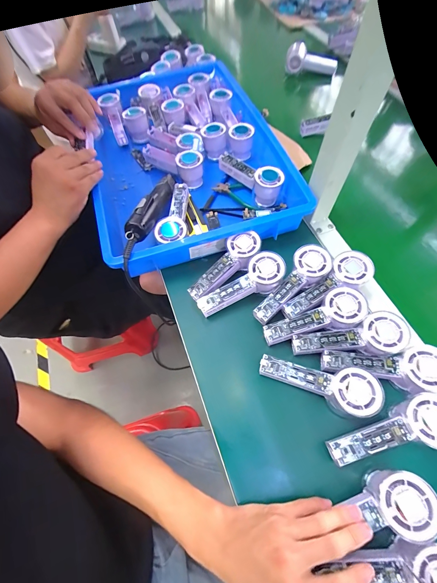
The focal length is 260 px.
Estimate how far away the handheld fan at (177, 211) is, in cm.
47.1
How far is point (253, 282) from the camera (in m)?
0.395
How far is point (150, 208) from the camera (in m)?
0.446
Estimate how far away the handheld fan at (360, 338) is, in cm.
36.4
